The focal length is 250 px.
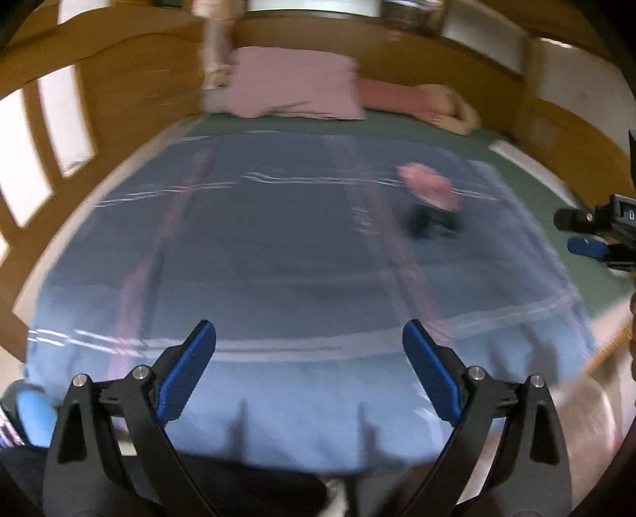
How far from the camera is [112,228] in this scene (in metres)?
0.32

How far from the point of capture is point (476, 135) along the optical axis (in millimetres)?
928

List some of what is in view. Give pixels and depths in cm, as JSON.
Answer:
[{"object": "pink paper", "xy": [427, 187], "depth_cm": 39.2}, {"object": "wrapper", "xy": [435, 223], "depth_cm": 30.1}]

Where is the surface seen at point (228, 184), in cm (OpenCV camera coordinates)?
(-14.3, -12.8, 41.1)

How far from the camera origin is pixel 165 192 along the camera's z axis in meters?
0.39

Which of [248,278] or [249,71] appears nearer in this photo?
[248,278]

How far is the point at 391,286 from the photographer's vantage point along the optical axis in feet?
0.91

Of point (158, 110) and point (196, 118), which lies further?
point (196, 118)

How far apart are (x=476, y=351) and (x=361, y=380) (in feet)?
0.47

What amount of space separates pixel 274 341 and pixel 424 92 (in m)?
1.22

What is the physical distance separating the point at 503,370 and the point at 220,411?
30.9 centimetres

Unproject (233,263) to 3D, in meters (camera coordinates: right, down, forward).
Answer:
(-0.091, 0.009, 0.289)

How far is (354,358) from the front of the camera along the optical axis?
217 millimetres

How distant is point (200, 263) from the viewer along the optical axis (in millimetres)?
285

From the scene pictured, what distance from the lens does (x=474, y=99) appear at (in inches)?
40.96

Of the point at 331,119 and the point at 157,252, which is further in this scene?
the point at 331,119

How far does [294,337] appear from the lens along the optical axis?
23.0 centimetres

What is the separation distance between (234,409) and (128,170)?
0.59 metres
